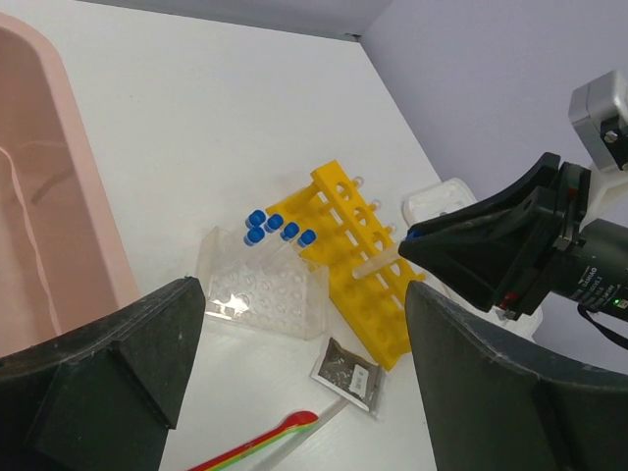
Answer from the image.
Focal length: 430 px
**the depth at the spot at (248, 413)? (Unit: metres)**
The spot at (248, 413) sits about 0.37 m away.

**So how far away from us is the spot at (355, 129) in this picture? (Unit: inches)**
That's 27 in.

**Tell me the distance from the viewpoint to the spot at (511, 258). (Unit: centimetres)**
27 cm, roughly.

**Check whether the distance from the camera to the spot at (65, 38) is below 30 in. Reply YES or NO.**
YES

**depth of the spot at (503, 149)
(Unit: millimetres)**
I'd estimate 737 mm.

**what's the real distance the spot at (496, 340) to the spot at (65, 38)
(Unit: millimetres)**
I'd say 500 mm.

